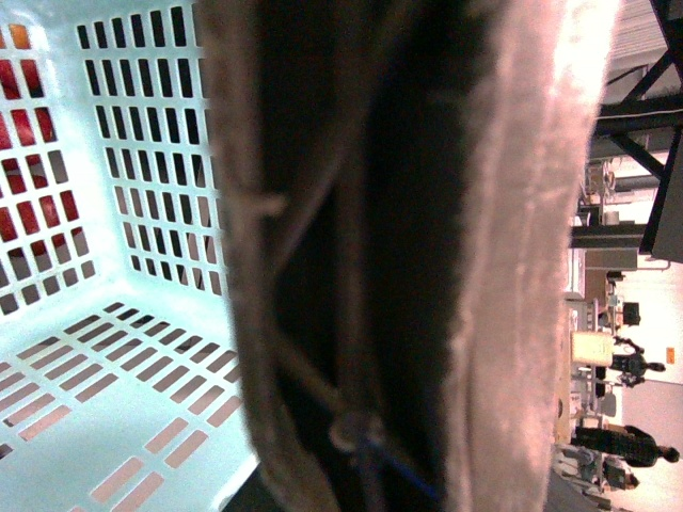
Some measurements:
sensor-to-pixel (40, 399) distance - 24.3cm
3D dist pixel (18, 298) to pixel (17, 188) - 7.1cm
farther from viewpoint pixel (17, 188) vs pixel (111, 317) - Pixel (111, 317)
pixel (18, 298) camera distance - 27.6cm
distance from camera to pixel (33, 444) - 21.9cm
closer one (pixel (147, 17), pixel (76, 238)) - Pixel (147, 17)
